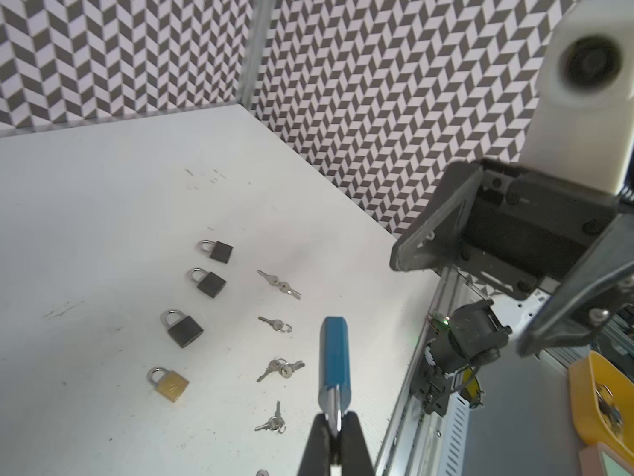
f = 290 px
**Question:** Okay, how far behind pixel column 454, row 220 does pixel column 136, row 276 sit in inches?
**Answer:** 8.9 inches

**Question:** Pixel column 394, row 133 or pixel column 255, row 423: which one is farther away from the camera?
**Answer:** pixel column 394, row 133

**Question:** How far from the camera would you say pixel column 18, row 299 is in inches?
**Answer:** 13.1 inches

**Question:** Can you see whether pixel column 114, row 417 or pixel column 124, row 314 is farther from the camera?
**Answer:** pixel column 124, row 314

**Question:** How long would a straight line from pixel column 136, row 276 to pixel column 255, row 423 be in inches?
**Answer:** 9.6 inches

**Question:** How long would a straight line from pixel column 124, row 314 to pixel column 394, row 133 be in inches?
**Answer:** 25.6 inches

